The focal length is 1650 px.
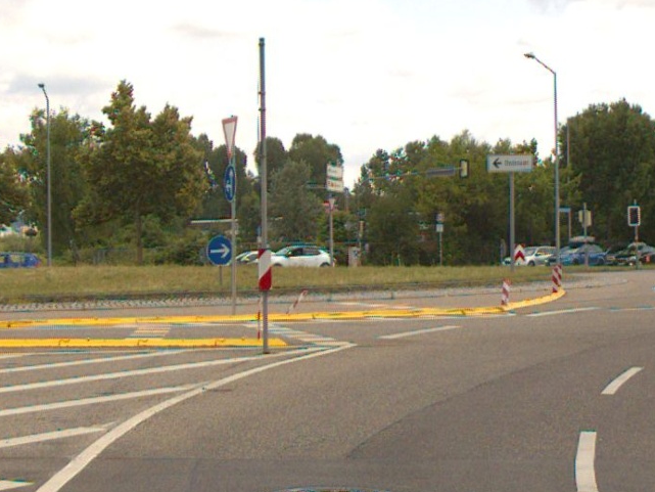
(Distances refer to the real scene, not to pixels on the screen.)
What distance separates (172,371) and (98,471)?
7087 mm

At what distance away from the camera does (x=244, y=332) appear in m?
23.9

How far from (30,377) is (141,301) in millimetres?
14352

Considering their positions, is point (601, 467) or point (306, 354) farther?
point (306, 354)

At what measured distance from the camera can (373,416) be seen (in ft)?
45.1

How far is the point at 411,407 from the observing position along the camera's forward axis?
14.4 metres

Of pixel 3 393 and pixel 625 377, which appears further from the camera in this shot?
pixel 625 377

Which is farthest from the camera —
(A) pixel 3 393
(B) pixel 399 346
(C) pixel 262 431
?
(B) pixel 399 346

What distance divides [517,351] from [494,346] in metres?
0.82

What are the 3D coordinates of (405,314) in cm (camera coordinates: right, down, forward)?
(133, 111, 2817)

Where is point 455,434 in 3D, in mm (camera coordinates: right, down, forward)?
(973, 1363, 12529)

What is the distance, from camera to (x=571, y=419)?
44.9ft

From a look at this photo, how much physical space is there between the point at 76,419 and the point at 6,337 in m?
10.2

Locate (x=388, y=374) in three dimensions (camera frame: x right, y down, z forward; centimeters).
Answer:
(65, 131, 1759)

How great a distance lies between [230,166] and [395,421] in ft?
46.9

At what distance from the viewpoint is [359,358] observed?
19.6 meters

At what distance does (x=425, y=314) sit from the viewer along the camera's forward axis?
2823 centimetres

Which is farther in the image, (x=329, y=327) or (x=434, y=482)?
(x=329, y=327)

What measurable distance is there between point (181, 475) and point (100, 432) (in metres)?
2.32

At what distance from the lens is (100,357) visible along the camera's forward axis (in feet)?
64.5

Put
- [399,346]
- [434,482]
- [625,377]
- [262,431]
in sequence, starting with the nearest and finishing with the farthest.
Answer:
1. [434,482]
2. [262,431]
3. [625,377]
4. [399,346]

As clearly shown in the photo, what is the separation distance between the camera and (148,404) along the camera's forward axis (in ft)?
47.8

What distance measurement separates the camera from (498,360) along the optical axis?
19.5 meters
